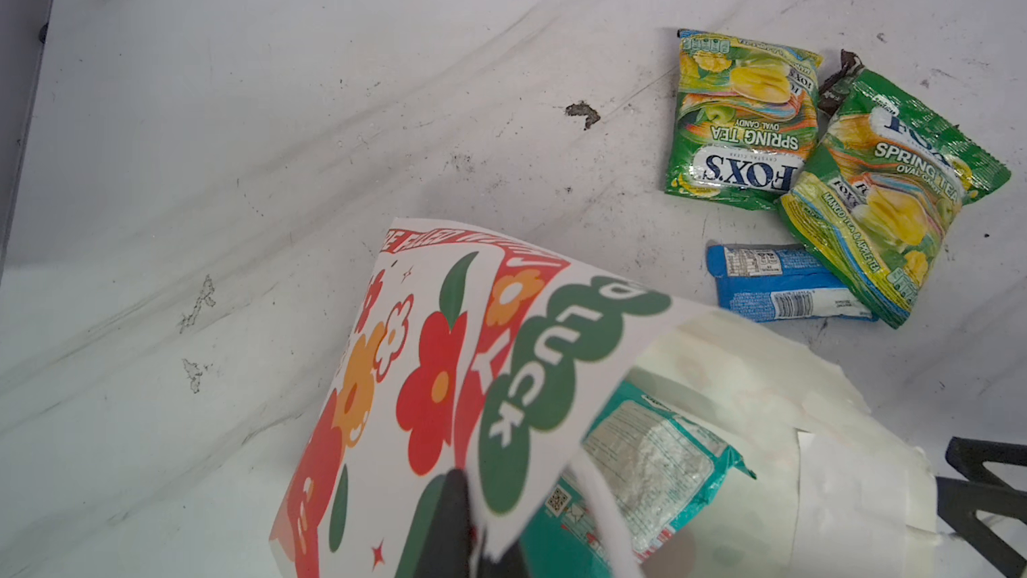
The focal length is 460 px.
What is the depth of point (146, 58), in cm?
45.1
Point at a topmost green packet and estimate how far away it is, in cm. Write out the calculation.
Position in the image: (893, 174)
Edges: (825, 264), (935, 113)
Size in pixels = sqrt((935 - 825)**2 + (264 - 113)**2) = 187 px
Actual size ~ 15.6 cm
Distance = focal length * actual size / size in pixels = 460 * 15.6 / 187 = 38.4 cm
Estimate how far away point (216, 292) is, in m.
0.390
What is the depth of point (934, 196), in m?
0.350
